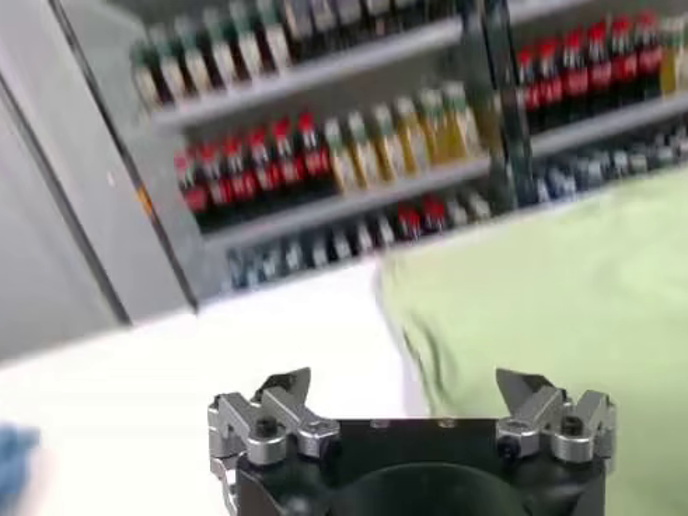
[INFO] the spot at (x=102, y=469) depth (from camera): 340 millimeters
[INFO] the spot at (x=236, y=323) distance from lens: 473 millimeters
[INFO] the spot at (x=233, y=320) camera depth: 477 millimeters
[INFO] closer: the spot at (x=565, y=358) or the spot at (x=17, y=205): the spot at (x=565, y=358)
